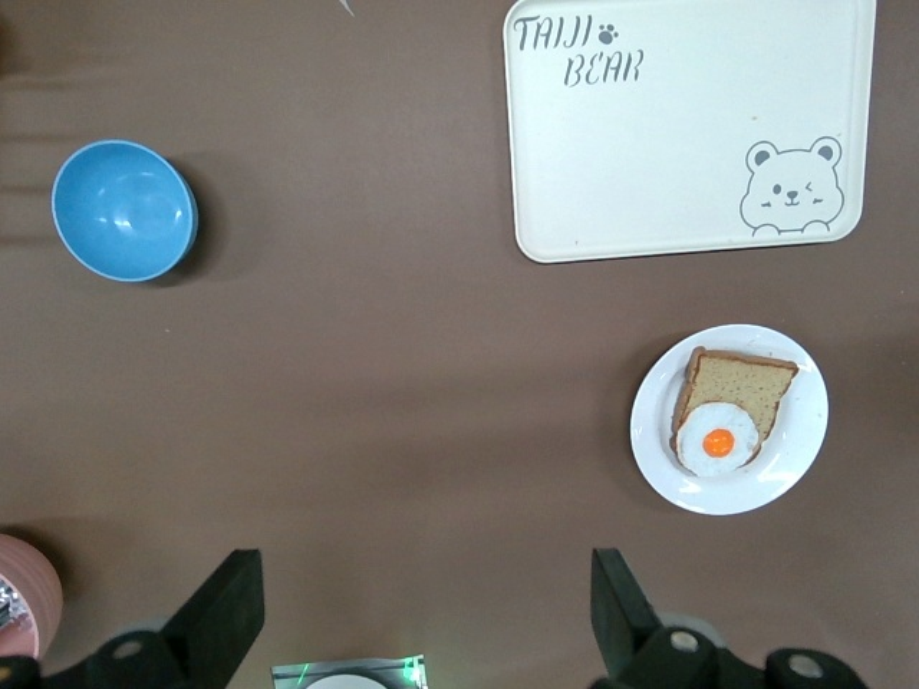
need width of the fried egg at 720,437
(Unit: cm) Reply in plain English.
The fried egg at 720,437 is roughly 9.1 cm across.
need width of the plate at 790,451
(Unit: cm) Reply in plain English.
The plate at 790,451 is roughly 21.9 cm across.
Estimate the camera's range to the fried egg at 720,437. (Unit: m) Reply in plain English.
The z-distance from the camera to the fried egg at 720,437 is 0.615 m.
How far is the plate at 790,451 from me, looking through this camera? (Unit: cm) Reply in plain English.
The distance between the lens and the plate at 790,451 is 62.6 cm.
